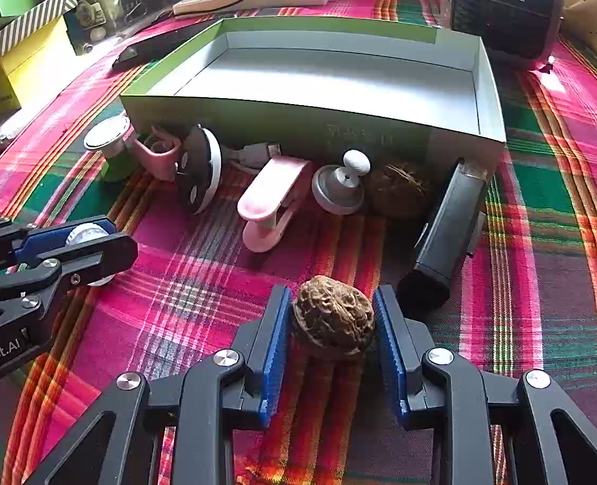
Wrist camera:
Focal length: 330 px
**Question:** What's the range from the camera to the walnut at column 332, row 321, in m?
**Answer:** 0.101 m

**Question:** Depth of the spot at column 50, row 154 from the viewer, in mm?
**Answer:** 233 mm

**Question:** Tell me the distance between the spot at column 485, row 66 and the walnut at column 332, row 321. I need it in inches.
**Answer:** 7.8 in

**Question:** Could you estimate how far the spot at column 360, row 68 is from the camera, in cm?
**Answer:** 23.4 cm

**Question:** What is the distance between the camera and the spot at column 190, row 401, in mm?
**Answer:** 67 mm

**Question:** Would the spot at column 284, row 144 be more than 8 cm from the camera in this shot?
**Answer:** Yes

